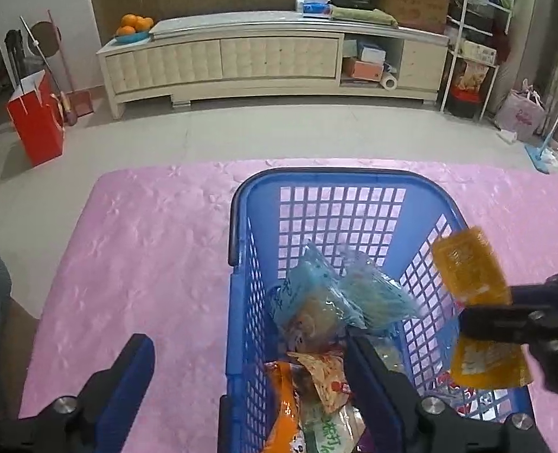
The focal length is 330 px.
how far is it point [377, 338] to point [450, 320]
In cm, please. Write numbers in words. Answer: Eight centimetres
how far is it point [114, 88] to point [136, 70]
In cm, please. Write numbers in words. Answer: Fifteen centimetres
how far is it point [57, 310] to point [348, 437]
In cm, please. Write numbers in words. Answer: Thirty-two centimetres
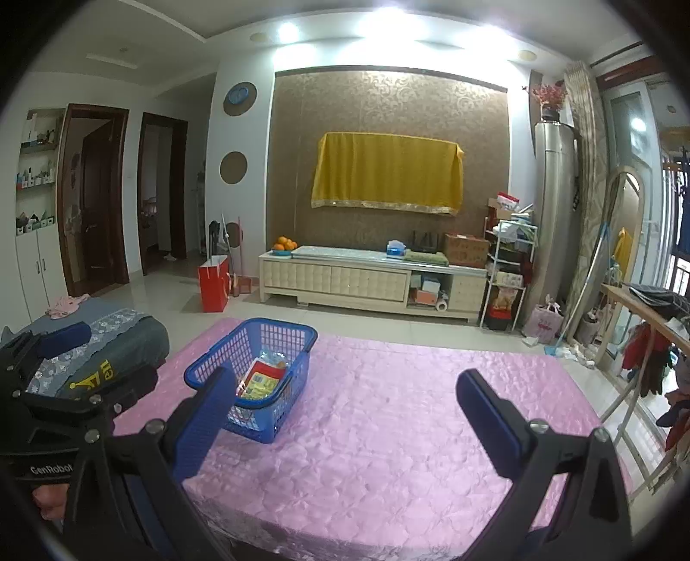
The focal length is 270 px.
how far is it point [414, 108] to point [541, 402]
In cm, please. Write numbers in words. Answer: Two hundred sixteen centimetres
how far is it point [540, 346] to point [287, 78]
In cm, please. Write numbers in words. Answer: Three hundred five centimetres
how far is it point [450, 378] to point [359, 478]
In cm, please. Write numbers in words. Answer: Thirty-seven centimetres
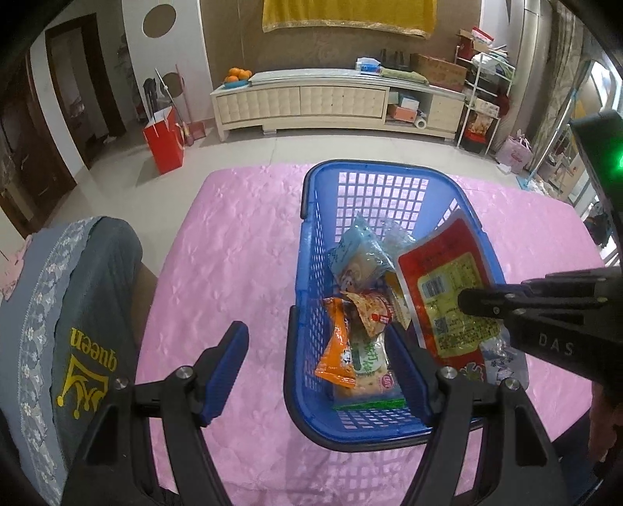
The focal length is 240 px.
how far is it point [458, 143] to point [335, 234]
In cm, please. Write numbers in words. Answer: One hundred seventy-one centimetres
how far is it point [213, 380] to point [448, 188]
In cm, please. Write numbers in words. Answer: Twenty-nine centimetres
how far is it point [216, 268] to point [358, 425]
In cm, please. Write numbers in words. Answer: Twenty-eight centimetres
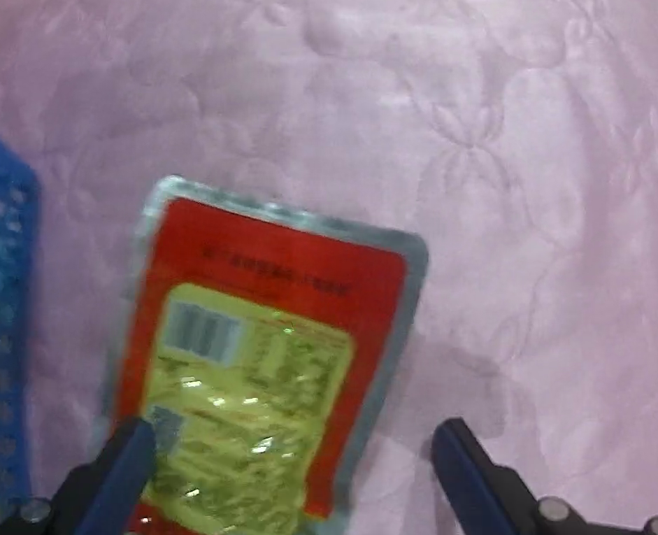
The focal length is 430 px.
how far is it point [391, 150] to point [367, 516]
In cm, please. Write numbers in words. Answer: Thirteen centimetres
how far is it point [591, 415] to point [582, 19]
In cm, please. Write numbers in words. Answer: Nineteen centimetres
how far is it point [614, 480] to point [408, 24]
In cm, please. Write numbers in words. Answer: Twenty centimetres
